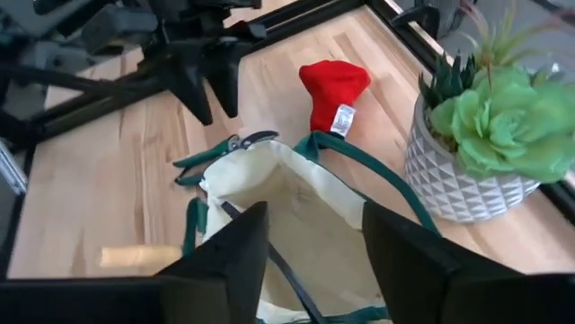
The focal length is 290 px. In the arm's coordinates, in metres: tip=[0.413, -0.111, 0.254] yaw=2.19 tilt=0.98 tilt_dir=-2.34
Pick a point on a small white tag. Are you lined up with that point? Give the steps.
Small white tag: pixel (342, 119)
Spot straight below the gripper: (363, 307)
Gap right in the image ≈ 0.005 m (measured in the arm's xy plane; from this camera angle, the point appears left of the landing spot)
Gap up in the image ≈ 0.210 m
Image right, in the arm's axes = (cos(yaw), sin(yaw)) = (cos(2.19), sin(2.19)) = (-0.580, 0.814)
Image up, in the arm's axes = (-sin(yaw), cos(yaw)) = (-0.814, -0.580)
Move = gap right · image right + gap up · image up = 0.005 · (-0.580, 0.814) + 0.210 · (-0.814, -0.580) = (-0.174, -0.118) m
Target = tip + move = (0.413, -0.111) + (-0.174, -0.118) = (0.239, -0.229) m
Distance to move = √((-0.174)² + (-0.118)²) = 0.210 m
Lined up (within 0.02 m)? 0.210 ≥ 0.02, so no
